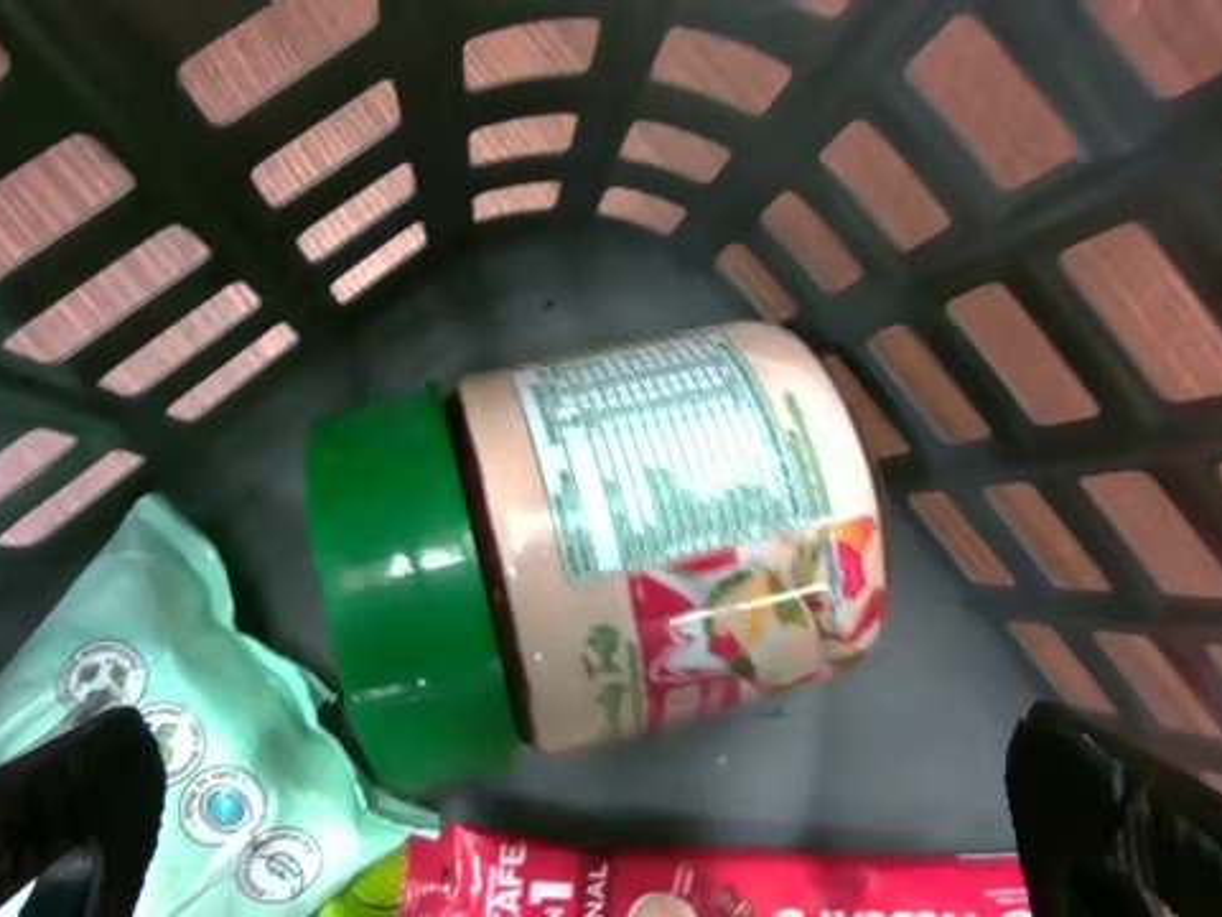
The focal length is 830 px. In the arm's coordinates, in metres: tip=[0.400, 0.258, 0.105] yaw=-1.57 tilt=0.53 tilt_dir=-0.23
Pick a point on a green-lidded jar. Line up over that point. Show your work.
Green-lidded jar: at (614, 574)
Going straight down, the gripper lands at: (564, 710)
Error right in the picture ≈ 0.006 m
Error up in the picture ≈ 0.020 m
Picture right, in the arm's axes = (cos(yaw), sin(yaw)) = (cos(-1.57), sin(-1.57)) = (0.001, -1.000)
Picture up, in the arm's axes = (-sin(yaw), cos(yaw)) = (1.000, 0.001)
Move = error right · picture right + error up · picture up = 0.006 · (0.001, -1.000) + 0.020 · (1.000, 0.001) = (0.020, -0.006) m
Goal = tip + move = (0.400, 0.258) + (0.020, -0.006) = (0.420, 0.252) m
Length of the move = √(0.020² + (-0.006)²) = 0.021 m
Already lined up (within 0.02 m)? 0.021 ≥ 0.02, so no
